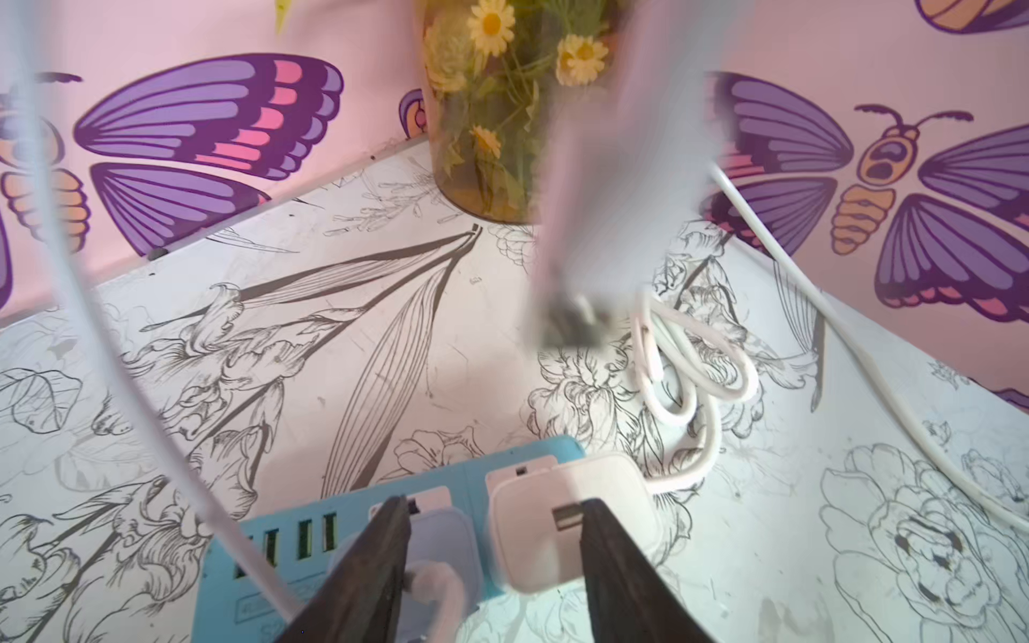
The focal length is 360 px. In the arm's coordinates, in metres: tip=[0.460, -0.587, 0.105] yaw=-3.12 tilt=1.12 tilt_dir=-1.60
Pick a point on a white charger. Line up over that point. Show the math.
White charger: at (537, 501)
Where the gripper would land: (492, 531)
Error right in the picture: about 0.014 m
Error up in the picture: about 0.008 m
Picture right, in the arm's axes = (cos(yaw), sin(yaw)) = (cos(-3.12), sin(-3.12)) = (-1.000, -0.022)
Picture up, in the arm's axes = (-sin(yaw), cos(yaw)) = (0.022, -1.000)
Move = error right * picture right + error up * picture up = 0.014 * (-1.000, -0.022) + 0.008 * (0.022, -1.000) = (-0.014, -0.008) m
Goal = tip + move = (0.460, -0.587) + (-0.014, -0.008) = (0.446, -0.595) m
Length of the move = sqrt((-0.014)^2 + (-0.008)^2) = 0.016 m
Already lined up (within 0.02 m)? 0.016 < 0.02, so yes
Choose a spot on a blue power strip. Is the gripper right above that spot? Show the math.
Blue power strip: at (298, 537)
Where the gripper would land: (492, 531)
Error right in the picture: about -0.074 m
Error up in the picture: about 0.004 m
Picture right, in the arm's axes = (cos(yaw), sin(yaw)) = (cos(-3.12), sin(-3.12)) = (-1.000, -0.022)
Picture up, in the arm's axes = (-sin(yaw), cos(yaw)) = (0.022, -1.000)
Move = error right * picture right + error up * picture up = -0.074 * (-1.000, -0.022) + 0.004 * (0.022, -1.000) = (0.074, -0.002) m
Goal = tip + move = (0.460, -0.587) + (0.074, -0.002) = (0.534, -0.589) m
Length of the move = sqrt(0.074^2 + (-0.002)^2) = 0.074 m
Lined up (within 0.02 m)? 0.074 >= 0.02, so no
